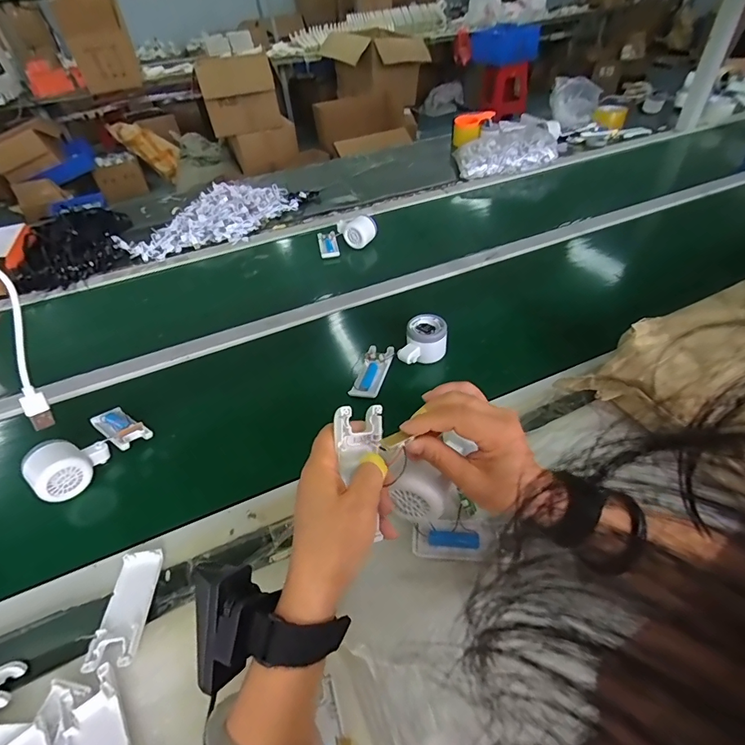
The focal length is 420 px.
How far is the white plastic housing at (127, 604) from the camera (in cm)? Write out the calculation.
Edges: (141, 551), (94, 671)
Real size ~ 12.2 cm
Size in pixels = sqrt((141 - 94)**2 + (671 - 551)**2) = 129 px
Distance from the camera = focal length * real size / size in pixels = 420 * 12.2 / 129 = 39.7 cm
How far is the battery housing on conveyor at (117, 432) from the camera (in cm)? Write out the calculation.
Edges: (89, 419), (153, 435)
Real size ~ 8.9 cm
Size in pixels = sqrt((153 - 89)**2 + (435 - 419)**2) = 66 px
Distance from the camera = focal length * real size / size in pixels = 420 * 8.9 / 66 = 56.6 cm
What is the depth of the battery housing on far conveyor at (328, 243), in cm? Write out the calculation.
Edges: (326, 233), (331, 258)
Real size ~ 5.8 cm
Size in pixels = sqrt((331 - 326)**2 + (258 - 233)**2) = 25 px
Distance from the camera = focal length * real size / size in pixels = 420 * 5.8 / 25 = 97.4 cm
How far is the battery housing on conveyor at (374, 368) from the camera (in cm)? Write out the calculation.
Edges: (388, 347), (365, 398)
Real size ~ 8.3 cm
Size in pixels = sqrt((388 - 365)**2 + (398 - 347)**2) = 56 px
Distance from the camera = focal length * real size / size in pixels = 420 * 8.3 / 56 = 62.3 cm
